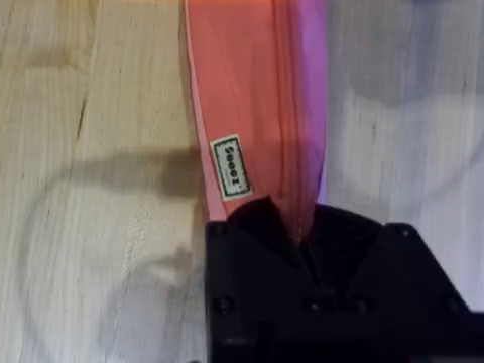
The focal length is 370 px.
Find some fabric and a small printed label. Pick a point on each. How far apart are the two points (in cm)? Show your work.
Fabric: pixel (256, 38), depth ≈ 19.7 cm
Small printed label: pixel (227, 152), depth ≈ 21.4 cm
Difference in the image plane ≈ 6.1 cm
Depth difference = 21.4 − 19.7 = 1.7 cm
Total distance = √(difference in the image plane² + depth difference²) = √(6.1² + 1.7²) = 6.3 cm
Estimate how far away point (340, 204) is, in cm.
26.2
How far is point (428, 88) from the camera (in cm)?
26.9
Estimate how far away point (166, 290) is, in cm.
25.3
